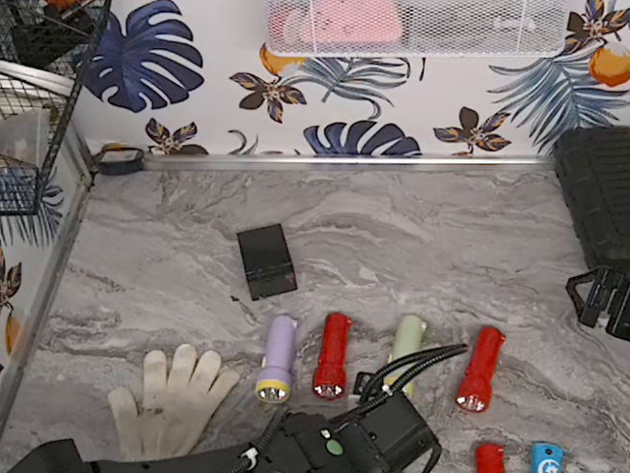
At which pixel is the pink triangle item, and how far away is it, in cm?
(355, 6), 92.1 cm
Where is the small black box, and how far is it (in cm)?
(265, 252), 107.2 cm
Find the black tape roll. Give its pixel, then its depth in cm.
(117, 157), 124.1 cm
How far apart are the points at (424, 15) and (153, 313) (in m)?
0.576
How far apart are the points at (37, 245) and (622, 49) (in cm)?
96.2
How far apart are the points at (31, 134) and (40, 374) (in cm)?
35.3
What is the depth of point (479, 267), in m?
1.107
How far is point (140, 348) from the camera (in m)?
1.018
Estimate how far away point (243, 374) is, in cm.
98.7
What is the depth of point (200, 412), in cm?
95.0
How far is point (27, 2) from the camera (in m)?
1.018
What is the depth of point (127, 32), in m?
1.083
